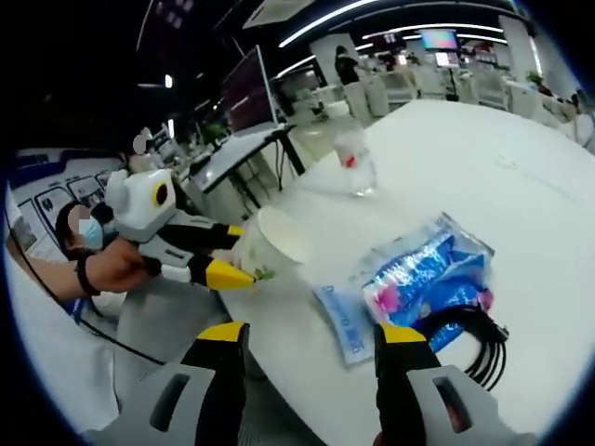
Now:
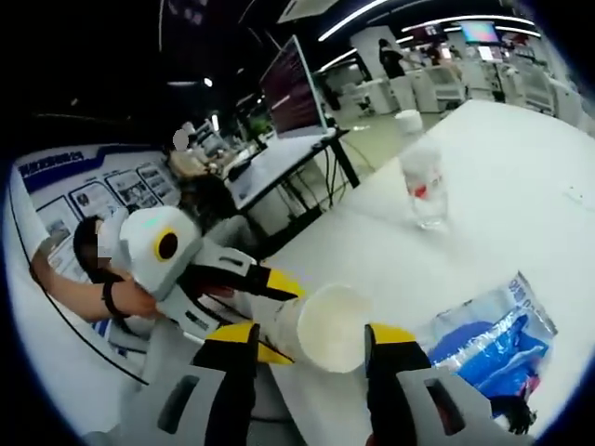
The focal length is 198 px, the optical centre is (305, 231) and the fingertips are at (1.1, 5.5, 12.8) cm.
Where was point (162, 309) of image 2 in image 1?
[144, 251]
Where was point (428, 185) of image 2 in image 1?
[355, 154]
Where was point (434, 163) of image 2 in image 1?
[360, 138]
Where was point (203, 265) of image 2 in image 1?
[177, 224]
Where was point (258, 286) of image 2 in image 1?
[221, 236]
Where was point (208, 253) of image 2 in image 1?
[181, 218]
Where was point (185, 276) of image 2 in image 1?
[163, 230]
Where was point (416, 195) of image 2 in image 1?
[348, 166]
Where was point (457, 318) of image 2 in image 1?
[391, 251]
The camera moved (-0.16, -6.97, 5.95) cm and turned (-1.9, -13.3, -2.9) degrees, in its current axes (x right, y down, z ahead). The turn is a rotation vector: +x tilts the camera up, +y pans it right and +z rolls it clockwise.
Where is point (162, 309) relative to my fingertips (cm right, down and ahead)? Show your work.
Match in image 1: (144, 251)
Lens distortion: too large to triangulate
Depth by eye: about 13.3 cm
Right of the camera: about -13.0 cm
Down from the camera: about 7.1 cm
From the fingertips = (right, down, depth) - fingertips = (-13.0, 7.1, 13.3) - (1.1, 5.5, 12.8) = (-14.1, 1.6, 0.5) cm
Would the fingertips close on that exact spot? no
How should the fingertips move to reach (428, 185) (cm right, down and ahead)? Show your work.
Match in image 1: (355, 154)
Lens distortion: significant, but it mostly cancels in the depth
Corrected for the turn = (355, 154) rotated by (1.9, 13.3, 2.9) degrees = (414, 143)
Shift in y = 143 - 185 = -42 px
Pixels from centre = 143 - 231 = -88 px
Depth = (focal length * move down - pixels from centre * move ahead) / shift = (198 * (-6.97) - (-88) * 5.95) / (-42) = (-1380.06 - (-523.6)) / (-42) = -856.46 / (-42) = 20.4 cm
Right of the camera: about 15.0 cm
Down from the camera: about -5.7 cm
From the fingertips = (right, down, depth) - fingertips = (15.0, -5.7, 20.4) - (1.1, 5.5, 12.8) = (13.9, -11.2, 7.6) cm
Would the fingertips close on that exact spot? no
